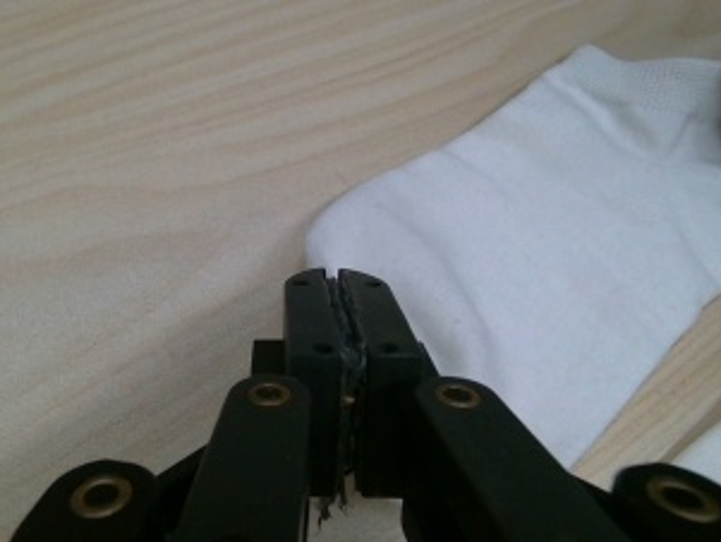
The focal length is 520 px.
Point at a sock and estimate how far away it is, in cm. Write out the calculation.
Position in the image: (556, 236)
Edge pixels: (481, 125), (676, 336)
Apparent size = sqrt((676 - 481)**2 + (336 - 125)**2) = 287 px
Real size ~ 8.1 cm
Depth = focal length * real size / apparent size = 520 * 8.1 / 287 = 14.7 cm
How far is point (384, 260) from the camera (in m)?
0.114
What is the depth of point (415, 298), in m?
0.111
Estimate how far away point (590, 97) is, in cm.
17.1
